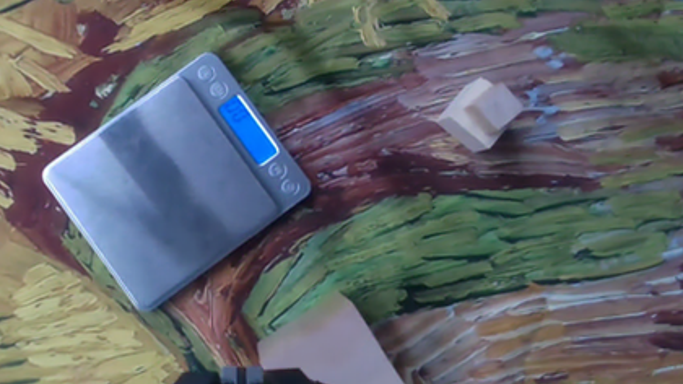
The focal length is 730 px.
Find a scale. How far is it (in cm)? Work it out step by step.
Pixel: (179, 178)
Endpoints: (91, 244), (263, 117)
Span in the image = √((263 - 91)² + (244 - 117)²) = 214 px
Actual span ≈ 12.5 cm
Depth = focal length × actual span / span in the image = 730 × 12.5 / 214 = 42.6 cm
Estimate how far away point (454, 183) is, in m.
0.445
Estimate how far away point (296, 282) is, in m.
0.438
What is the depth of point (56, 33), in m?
0.444
